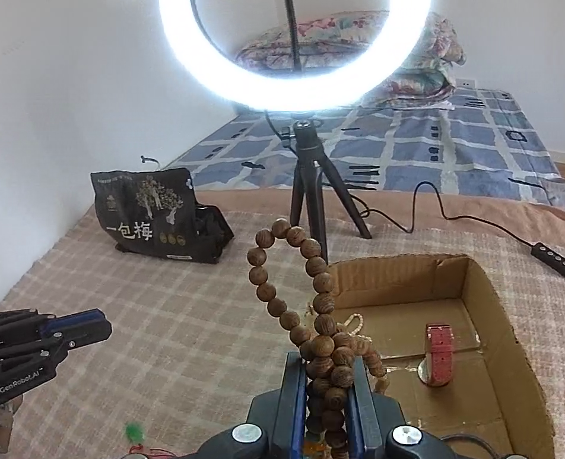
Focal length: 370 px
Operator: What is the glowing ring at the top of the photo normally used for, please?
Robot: It is a ring light, normally used to give even lighting for photos or videos.
Operator: Ranking pixel 210,404 and pixel 532,143 by distance from the camera, which comes out farther? Answer in a sentence.
Robot: Pixel 532,143 is the farther one.
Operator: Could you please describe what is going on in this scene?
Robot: A gripper in the foreground is holding a string of round brown wooden beads near an open cardboard box with a red, strap-like item inside. Another robot arm is visible on the left, and a black package with Chinese characters rests on the checked cloth. Behind them are a lit ring light on a tripod and a bed-like surface with a blue patterned cover and folded floral bedding.
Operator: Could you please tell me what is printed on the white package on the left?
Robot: The package is black; it reads 一包梅.
Operator: Can you estimate how far the point at 506,325 is from pixel 360,0? Answer in a sentence.
Robot: My estimate is 1494 millimetres.
Operator: Check whether the distance from the camera to the point at 506,325 exceeds 580 millimetres.
Robot: No
